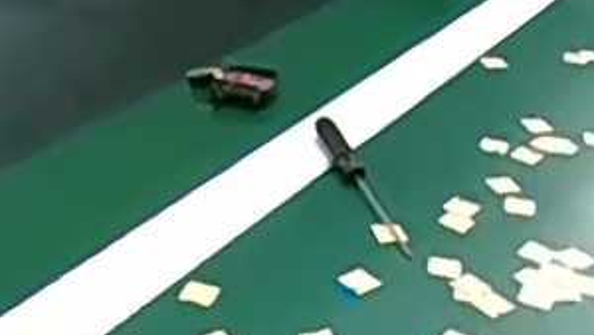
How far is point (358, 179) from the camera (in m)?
0.651
